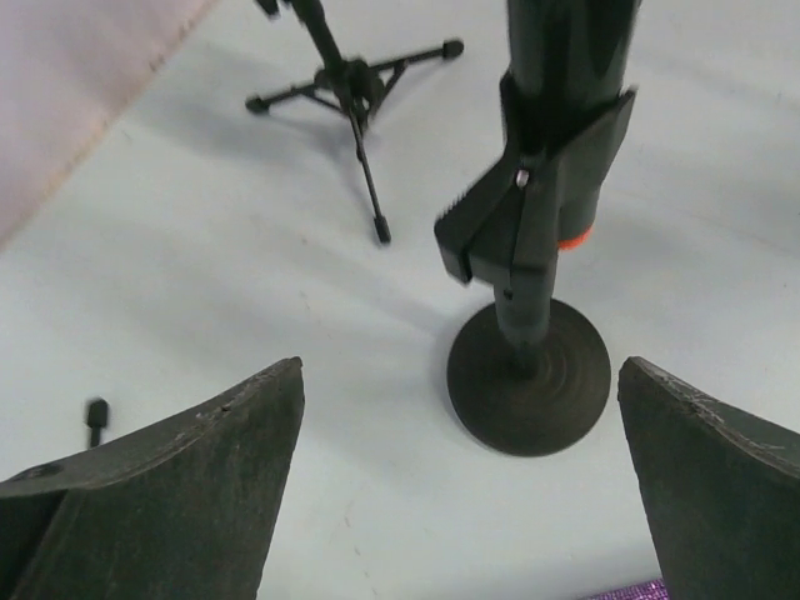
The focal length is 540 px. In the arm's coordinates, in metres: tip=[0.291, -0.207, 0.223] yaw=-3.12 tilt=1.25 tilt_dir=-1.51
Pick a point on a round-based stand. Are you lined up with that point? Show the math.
Round-based stand: at (530, 415)
Where the gripper would land if lowered vertically: (507, 450)
Error right in the picture ≈ 0.015 m
Error up in the picture ≈ 0.021 m
Picture right, in the arm's axes = (cos(yaw), sin(yaw)) = (cos(-3.12), sin(-3.12)) = (-1.000, -0.022)
Picture up, in the arm's axes = (-sin(yaw), cos(yaw)) = (0.022, -1.000)
Move = error right × picture right + error up × picture up = 0.015 × (-1.000, -0.022) + 0.021 × (0.022, -1.000) = (-0.015, -0.021) m
Target = tip + move = (0.291, -0.207) + (-0.015, -0.021) = (0.276, -0.228) m
Distance to move = √((-0.015)² + (-0.021)²) = 0.026 m
Lined up (within 0.02 m)? 0.026 ≥ 0.02, so no
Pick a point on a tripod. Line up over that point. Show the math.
Tripod: at (346, 78)
Where the gripper would land if lowered vertically: (507, 450)
Error right in the picture ≈ -0.105 m
Error up in the picture ≈ 0.260 m
Picture right, in the arm's axes = (cos(yaw), sin(yaw)) = (cos(-3.12), sin(-3.12)) = (-1.000, -0.022)
Picture up, in the arm's axes = (-sin(yaw), cos(yaw)) = (0.022, -1.000)
Move = error right × picture right + error up × picture up = -0.105 × (-1.000, -0.022) + 0.260 × (0.022, -1.000) = (0.111, -0.258) m
Target = tip + move = (0.291, -0.207) + (0.111, -0.258) = (0.402, -0.465) m
Distance to move = √(0.111² + (-0.258)²) = 0.281 m
Lined up already (within 0.02 m)? 0.281 ≥ 0.02, so no
